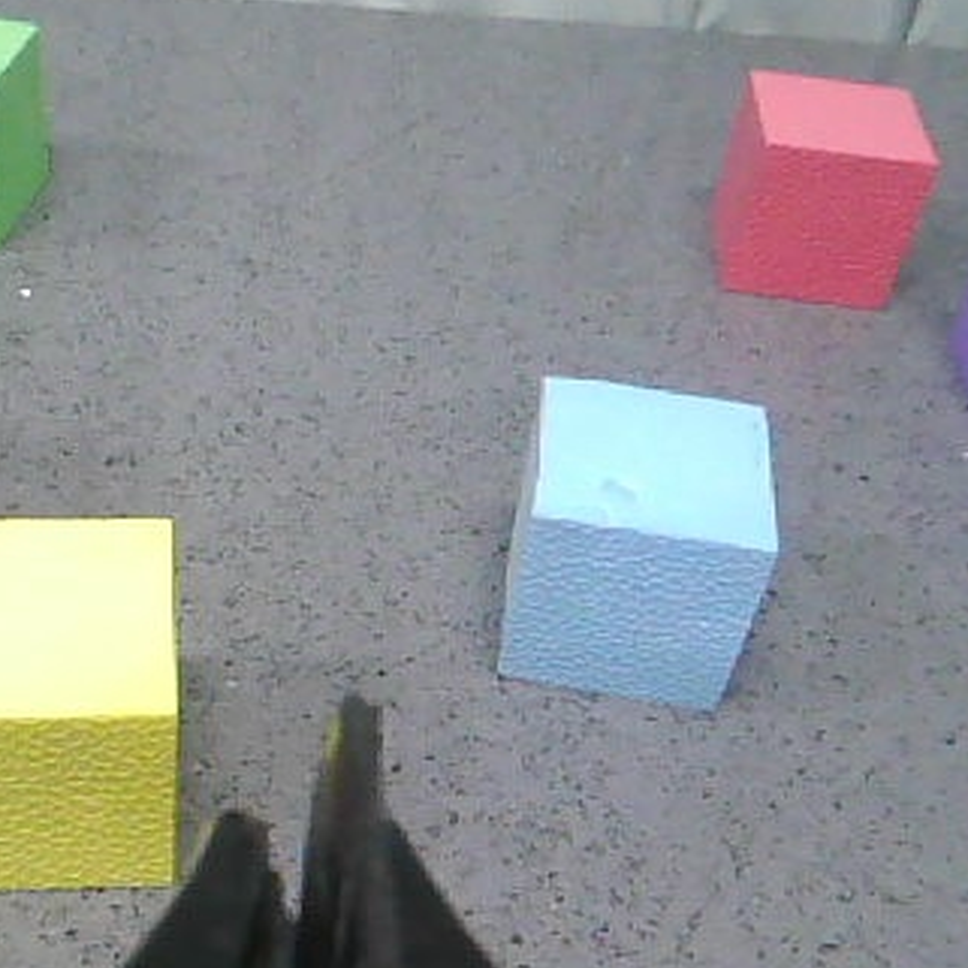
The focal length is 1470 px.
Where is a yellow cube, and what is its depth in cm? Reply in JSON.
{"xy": [28, 701], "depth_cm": 30.0}
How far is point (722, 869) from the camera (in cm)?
35.8
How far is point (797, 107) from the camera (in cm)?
53.8
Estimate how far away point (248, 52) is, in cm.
67.9
